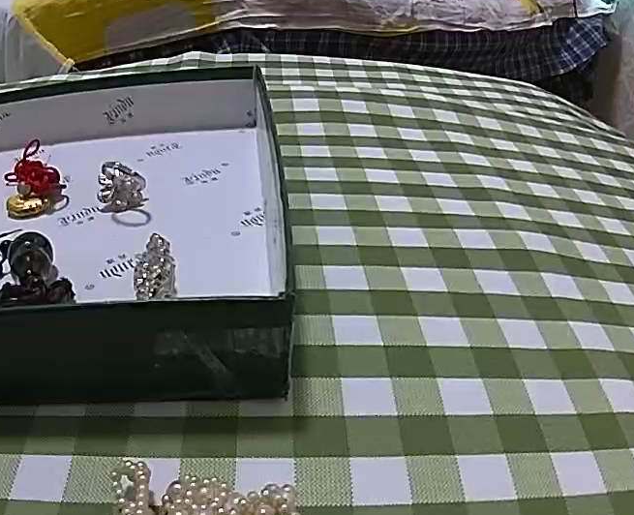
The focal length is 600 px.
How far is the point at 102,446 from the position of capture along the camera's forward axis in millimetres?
141

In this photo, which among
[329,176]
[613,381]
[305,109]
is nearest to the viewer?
[613,381]

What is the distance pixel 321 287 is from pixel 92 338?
8.8cm

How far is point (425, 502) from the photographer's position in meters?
0.135

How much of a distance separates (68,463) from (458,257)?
0.161 metres

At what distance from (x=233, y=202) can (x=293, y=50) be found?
0.536 meters

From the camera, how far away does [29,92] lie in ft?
0.984

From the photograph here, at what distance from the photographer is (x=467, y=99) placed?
0.484 metres

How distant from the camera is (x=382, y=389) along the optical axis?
6.55 inches

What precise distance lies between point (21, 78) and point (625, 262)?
52.3 centimetres

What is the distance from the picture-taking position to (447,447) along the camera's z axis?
0.492 feet

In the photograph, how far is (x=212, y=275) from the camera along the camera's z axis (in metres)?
0.205

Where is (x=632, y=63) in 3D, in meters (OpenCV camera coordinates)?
(0.867, -0.569, 1.393)

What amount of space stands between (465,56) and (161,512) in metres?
1.026

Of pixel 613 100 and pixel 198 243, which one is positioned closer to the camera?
pixel 198 243

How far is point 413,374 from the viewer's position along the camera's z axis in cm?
17.3

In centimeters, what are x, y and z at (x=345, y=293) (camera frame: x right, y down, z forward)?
(1.0, 1.2, 20.4)

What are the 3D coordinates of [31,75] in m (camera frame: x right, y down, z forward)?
(-0.260, -0.189, 0.510)

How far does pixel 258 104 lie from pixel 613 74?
1.501 meters

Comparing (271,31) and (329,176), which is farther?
(271,31)

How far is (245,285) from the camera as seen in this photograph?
0.660 ft

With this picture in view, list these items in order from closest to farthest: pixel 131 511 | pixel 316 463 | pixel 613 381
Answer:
pixel 131 511 → pixel 316 463 → pixel 613 381

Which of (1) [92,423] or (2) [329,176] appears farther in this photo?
(2) [329,176]
